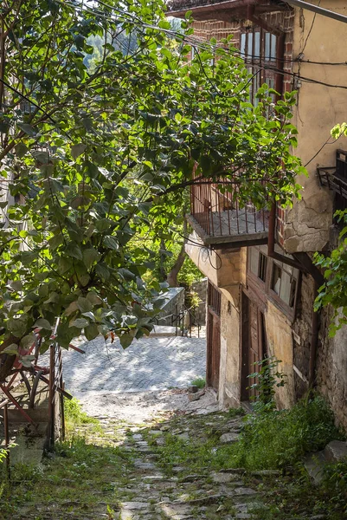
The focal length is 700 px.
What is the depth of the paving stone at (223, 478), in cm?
828.1
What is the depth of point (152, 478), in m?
8.88
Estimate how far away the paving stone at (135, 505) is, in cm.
727.7
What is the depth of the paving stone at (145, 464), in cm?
988.3
